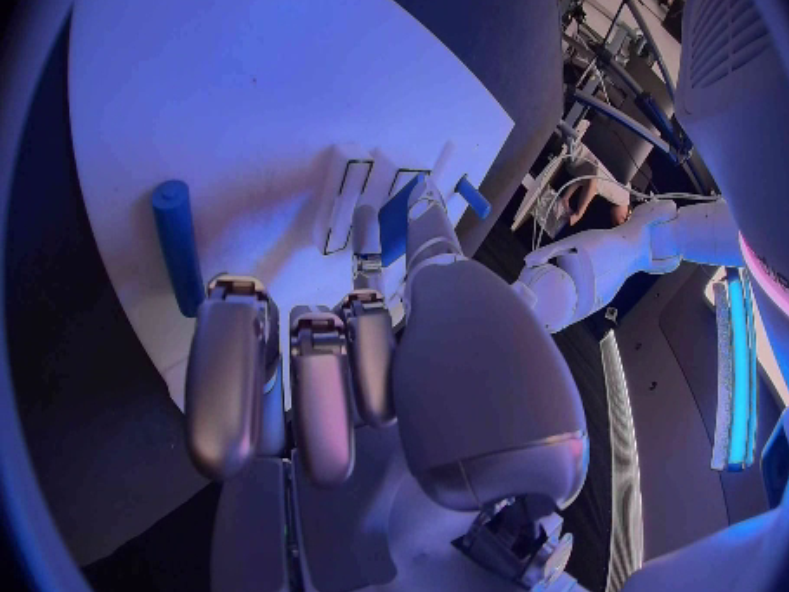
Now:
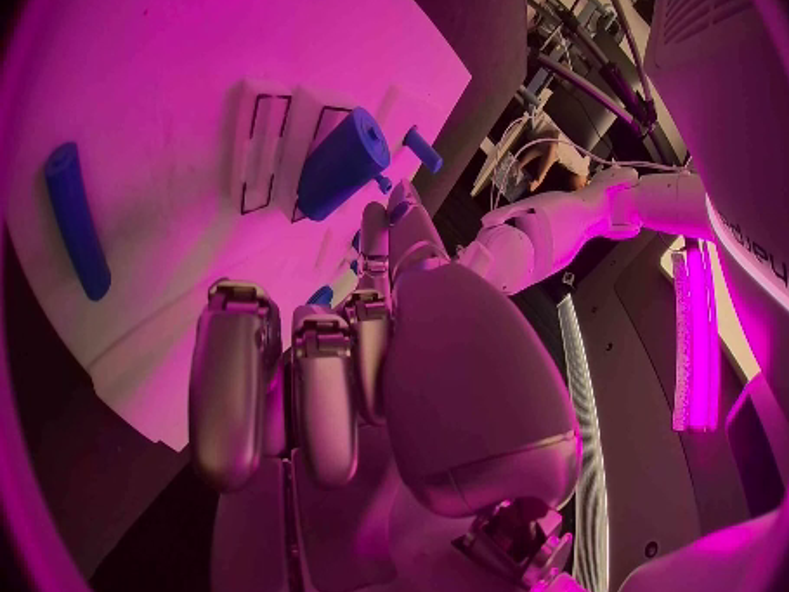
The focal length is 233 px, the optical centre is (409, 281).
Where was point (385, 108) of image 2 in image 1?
[442, 161]
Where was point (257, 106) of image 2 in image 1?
[347, 170]
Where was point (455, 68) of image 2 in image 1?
[500, 119]
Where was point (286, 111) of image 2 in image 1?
[368, 173]
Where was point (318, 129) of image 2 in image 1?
[392, 187]
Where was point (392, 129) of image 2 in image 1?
[447, 179]
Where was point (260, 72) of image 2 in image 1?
[347, 138]
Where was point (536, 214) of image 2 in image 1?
[578, 253]
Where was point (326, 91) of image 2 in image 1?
[399, 154]
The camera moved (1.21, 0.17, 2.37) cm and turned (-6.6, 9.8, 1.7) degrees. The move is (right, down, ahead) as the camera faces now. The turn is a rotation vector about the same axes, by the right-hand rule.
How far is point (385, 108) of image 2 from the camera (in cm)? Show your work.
Same point in image 1: (442, 161)
Lens distortion: too large to triangulate
Depth ≈ 16.7 cm
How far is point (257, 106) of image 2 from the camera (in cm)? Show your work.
Same point in image 1: (347, 170)
Lens distortion: too large to triangulate
Depth ≈ 7.4 cm
